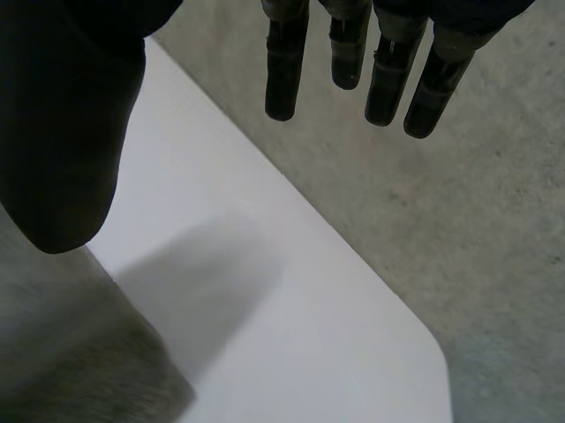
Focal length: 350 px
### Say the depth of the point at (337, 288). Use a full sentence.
The point at (337, 288) sits 18.8 inches from the camera.

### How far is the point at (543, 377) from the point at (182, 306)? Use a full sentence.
Taking depth into account, the point at (543, 377) and the point at (182, 306) are 21.8 inches apart.

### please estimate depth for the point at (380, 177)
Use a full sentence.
The point at (380, 177) is at a depth of 20.6 inches.

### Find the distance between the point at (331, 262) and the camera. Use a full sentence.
The range from the camera to the point at (331, 262) is 20.0 inches.

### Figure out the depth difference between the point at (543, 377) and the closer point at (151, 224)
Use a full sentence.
The point at (543, 377) sits deeper in the scene than the point at (151, 224), by 6.7 inches.

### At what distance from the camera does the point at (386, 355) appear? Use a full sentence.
The distance from the camera to the point at (386, 355) comes out to 17.7 inches.

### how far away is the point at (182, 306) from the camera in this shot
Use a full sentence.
The point at (182, 306) appears at a camera distance of 12.5 inches.

